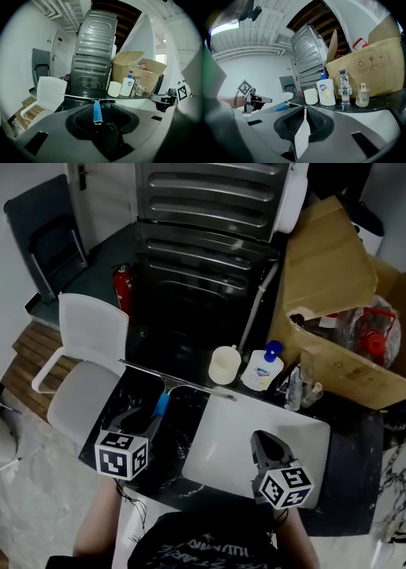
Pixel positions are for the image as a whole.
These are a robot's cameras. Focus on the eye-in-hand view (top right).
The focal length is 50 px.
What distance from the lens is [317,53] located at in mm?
575

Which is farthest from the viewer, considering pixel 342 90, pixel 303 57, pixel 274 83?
pixel 274 83

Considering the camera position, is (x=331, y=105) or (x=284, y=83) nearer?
(x=331, y=105)

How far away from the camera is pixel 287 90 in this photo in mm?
2003

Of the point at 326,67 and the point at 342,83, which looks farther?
the point at 326,67

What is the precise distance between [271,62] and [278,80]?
92.1cm

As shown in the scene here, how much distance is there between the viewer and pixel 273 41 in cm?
129.7

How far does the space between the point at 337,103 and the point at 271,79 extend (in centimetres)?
219.7

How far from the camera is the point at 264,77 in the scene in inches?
60.87

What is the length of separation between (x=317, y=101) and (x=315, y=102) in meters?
0.017

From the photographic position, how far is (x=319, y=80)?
61.7cm

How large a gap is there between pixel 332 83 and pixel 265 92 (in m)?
2.128

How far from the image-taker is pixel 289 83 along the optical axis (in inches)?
84.77

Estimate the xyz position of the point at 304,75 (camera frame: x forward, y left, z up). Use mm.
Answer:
(789, 9, 106)

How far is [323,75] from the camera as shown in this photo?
254 mm

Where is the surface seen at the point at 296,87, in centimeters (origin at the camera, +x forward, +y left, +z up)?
(256.6, 49.6, -30.9)

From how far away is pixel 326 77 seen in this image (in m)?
0.250
